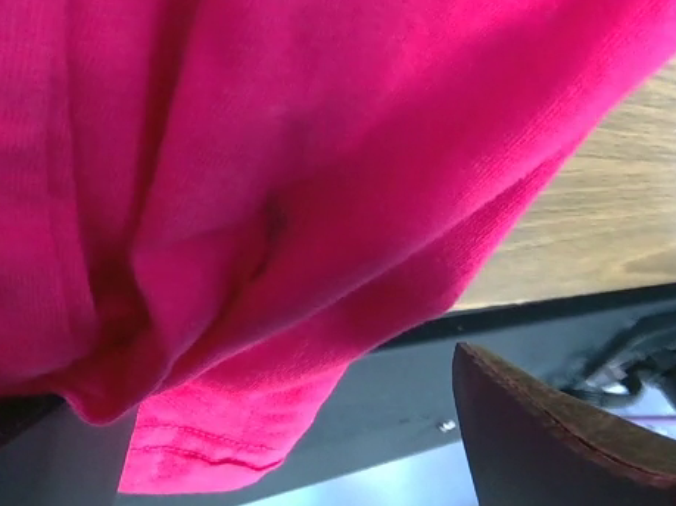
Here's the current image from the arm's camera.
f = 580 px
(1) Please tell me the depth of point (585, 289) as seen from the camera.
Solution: Approximately 21.7 centimetres.
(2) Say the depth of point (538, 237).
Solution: Approximately 16.6 centimetres.
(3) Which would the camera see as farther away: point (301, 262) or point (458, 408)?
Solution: Point (458, 408).
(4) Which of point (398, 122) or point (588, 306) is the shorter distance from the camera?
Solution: Point (398, 122).
